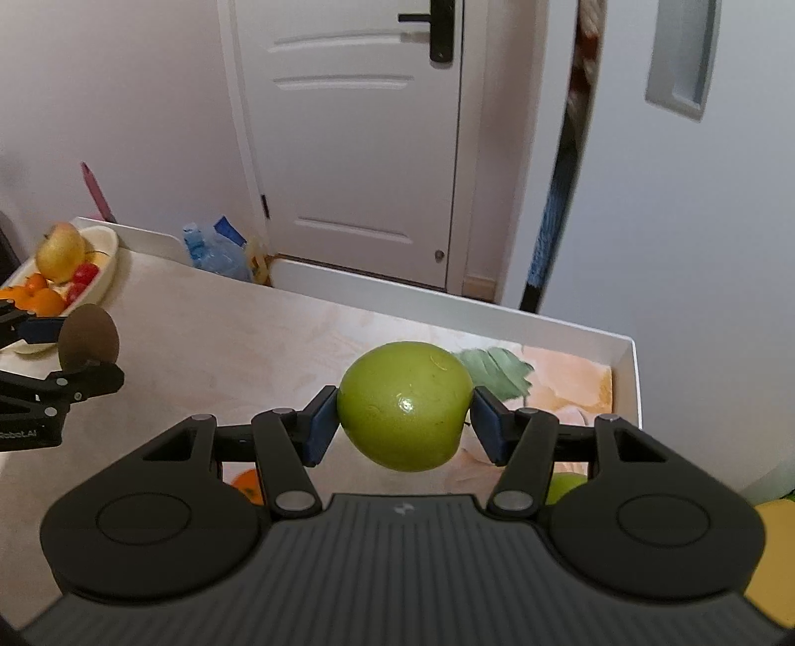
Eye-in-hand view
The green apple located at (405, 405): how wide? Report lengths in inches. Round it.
2 inches, roughly.

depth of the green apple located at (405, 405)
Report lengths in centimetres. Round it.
12 centimetres.

